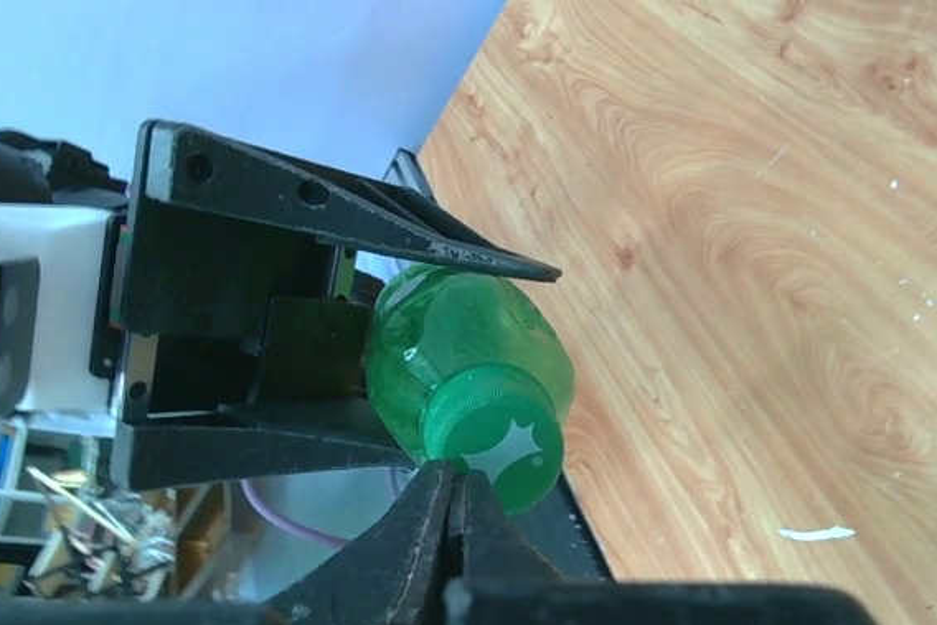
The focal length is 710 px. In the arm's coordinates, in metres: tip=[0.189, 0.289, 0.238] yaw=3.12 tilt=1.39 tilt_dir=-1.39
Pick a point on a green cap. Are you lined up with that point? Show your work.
Green cap: pixel (492, 429)
Spot straight below the gripper: (897, 584)
Error right in the picture ≈ 0.009 m, after correcting for the viewing angle (in raw pixels, the point is left of the landing spot)
Error up in the picture ≈ 0.008 m
Picture right, in the arm's axes = (cos(yaw), sin(yaw)) = (cos(3.12), sin(3.12)) = (-1.000, 0.022)
Picture up, in the arm's axes = (-sin(yaw), cos(yaw)) = (-0.022, -1.000)
Move = error right × picture right + error up × picture up = 0.009 × (-1.000, 0.022) + 0.008 × (-0.022, -1.000) = (-0.009, -0.008) m
Target = tip + move = (0.189, 0.289) + (-0.009, -0.008) = (0.180, 0.281) m
Distance to move = √((-0.009)² + (-0.008)²) = 0.012 m
Lined up (within 0.02 m)? 0.012 < 0.02, so yes
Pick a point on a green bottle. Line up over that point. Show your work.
Green bottle: pixel (467, 355)
Spot straight below the gripper: (897, 584)
Error right in the picture ≈ -0.007 m
Error up in the picture ≈ 0.035 m
Picture right, in the arm's axes = (cos(yaw), sin(yaw)) = (cos(3.12), sin(3.12)) = (-1.000, 0.022)
Picture up, in the arm's axes = (-sin(yaw), cos(yaw)) = (-0.022, -1.000)
Move = error right × picture right + error up × picture up = -0.007 × (-1.000, 0.022) + 0.035 × (-0.022, -1.000) = (0.006, -0.035) m
Target = tip + move = (0.189, 0.289) + (0.006, -0.035) = (0.195, 0.254) m
Distance to move = √(0.006² + (-0.035)²) = 0.036 m
Lined up to begin with (within 0.02 m)? 0.036 ≥ 0.02, so no
